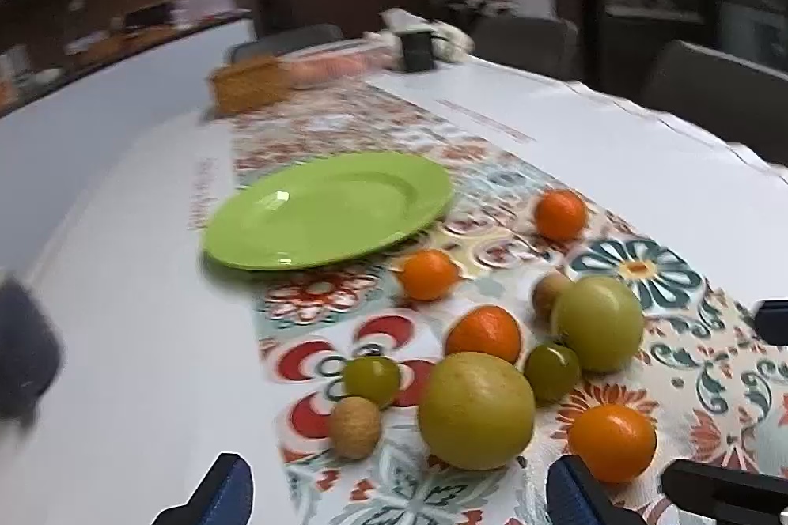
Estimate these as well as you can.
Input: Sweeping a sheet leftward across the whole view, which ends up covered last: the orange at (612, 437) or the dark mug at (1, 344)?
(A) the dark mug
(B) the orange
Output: A
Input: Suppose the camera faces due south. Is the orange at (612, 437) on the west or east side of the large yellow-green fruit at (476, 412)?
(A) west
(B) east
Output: A
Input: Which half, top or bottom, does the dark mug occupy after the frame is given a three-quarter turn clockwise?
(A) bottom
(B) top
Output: A
